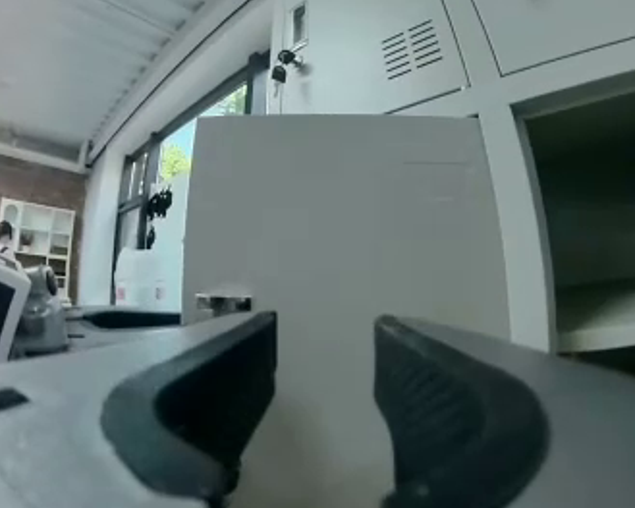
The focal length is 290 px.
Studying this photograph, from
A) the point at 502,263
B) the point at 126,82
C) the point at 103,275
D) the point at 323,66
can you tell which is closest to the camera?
the point at 502,263

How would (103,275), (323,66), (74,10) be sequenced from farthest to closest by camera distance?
(103,275)
(74,10)
(323,66)

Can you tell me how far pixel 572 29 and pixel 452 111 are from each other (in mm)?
140

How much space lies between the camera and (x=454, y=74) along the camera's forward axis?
0.234m

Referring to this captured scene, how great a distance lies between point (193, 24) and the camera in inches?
56.26

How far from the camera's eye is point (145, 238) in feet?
8.373

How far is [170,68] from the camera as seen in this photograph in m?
1.754

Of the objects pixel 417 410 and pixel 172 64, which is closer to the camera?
pixel 417 410

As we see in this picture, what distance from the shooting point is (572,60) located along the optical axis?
16.4cm

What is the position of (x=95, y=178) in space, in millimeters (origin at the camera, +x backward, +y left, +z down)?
(-3097, 2797, -796)

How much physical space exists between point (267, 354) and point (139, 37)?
2.524m

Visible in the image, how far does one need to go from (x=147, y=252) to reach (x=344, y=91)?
1.443 m

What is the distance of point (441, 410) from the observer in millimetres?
74

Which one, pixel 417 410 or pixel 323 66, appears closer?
pixel 417 410

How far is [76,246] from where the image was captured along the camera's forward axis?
3.307 meters

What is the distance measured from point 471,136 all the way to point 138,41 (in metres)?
2.509

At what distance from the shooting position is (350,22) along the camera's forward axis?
31.1 centimetres

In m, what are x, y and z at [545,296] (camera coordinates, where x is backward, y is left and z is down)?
(-0.198, -0.175, 0.042)

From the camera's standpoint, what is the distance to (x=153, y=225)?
2.501 meters

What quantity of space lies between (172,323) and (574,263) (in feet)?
2.106

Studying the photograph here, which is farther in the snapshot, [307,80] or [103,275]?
[103,275]

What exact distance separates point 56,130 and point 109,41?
2048 mm

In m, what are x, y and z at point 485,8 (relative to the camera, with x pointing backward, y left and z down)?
(-0.203, -0.176, -0.241)
